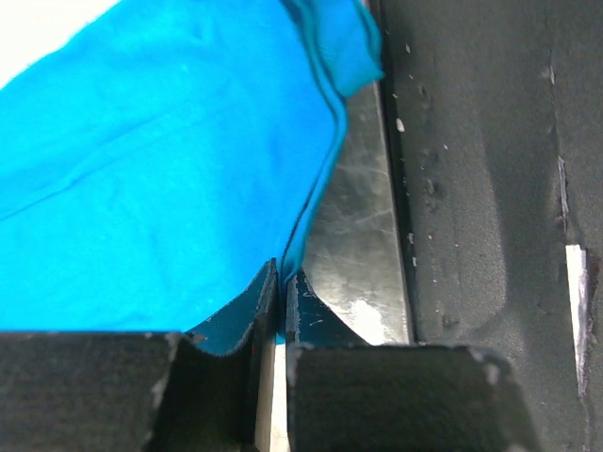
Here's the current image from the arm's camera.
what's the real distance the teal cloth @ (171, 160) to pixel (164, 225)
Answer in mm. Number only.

39

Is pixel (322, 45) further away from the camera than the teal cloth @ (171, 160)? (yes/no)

No.

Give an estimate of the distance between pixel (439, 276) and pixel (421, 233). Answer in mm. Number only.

22

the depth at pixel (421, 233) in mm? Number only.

171

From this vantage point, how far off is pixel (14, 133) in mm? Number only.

250

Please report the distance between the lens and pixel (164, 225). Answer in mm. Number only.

219

